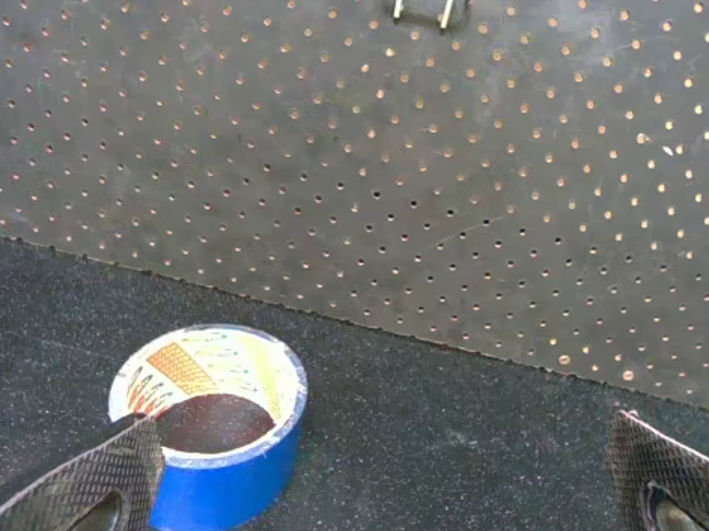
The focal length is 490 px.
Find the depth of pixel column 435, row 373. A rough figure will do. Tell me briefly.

The camera sees pixel column 435, row 373 at a depth of 35 centimeters.

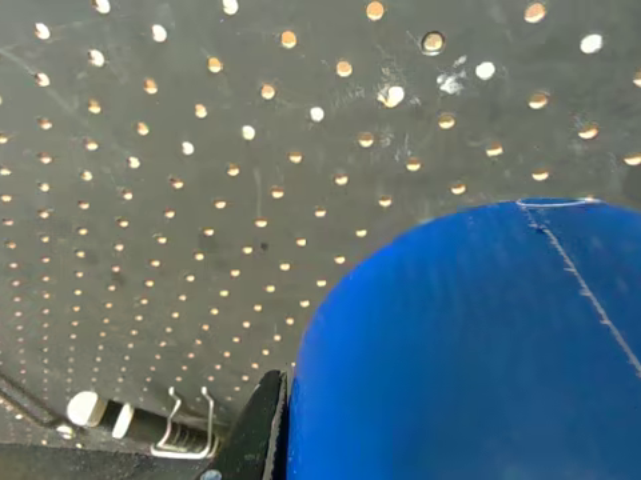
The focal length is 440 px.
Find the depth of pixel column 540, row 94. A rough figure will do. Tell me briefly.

The camera sees pixel column 540, row 94 at a depth of 12 centimeters.

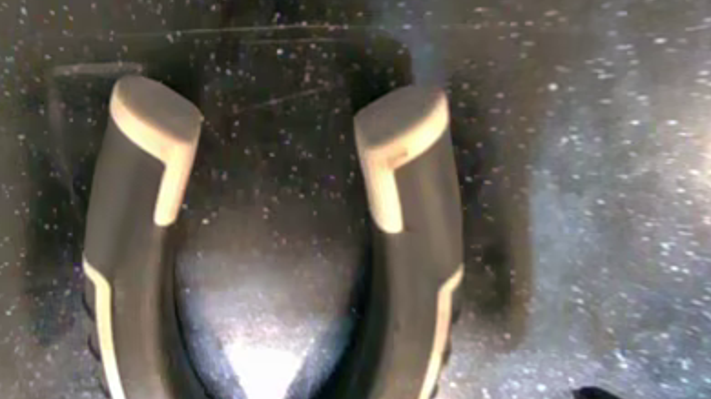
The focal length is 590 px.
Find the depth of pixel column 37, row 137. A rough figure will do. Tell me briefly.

The camera sees pixel column 37, row 137 at a depth of 8 centimeters.

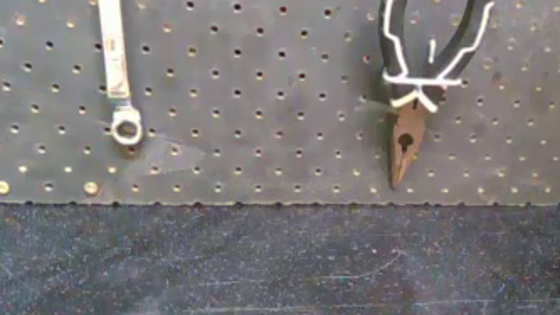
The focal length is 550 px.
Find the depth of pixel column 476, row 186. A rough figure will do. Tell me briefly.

The camera sees pixel column 476, row 186 at a depth of 37 centimeters.

